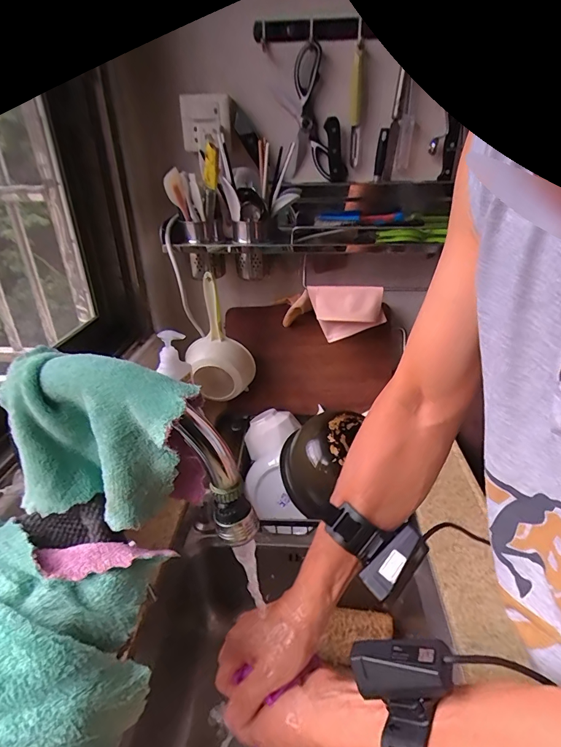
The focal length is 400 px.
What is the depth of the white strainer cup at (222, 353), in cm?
76.4
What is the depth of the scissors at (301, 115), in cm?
71.5
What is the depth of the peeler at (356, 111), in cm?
69.6
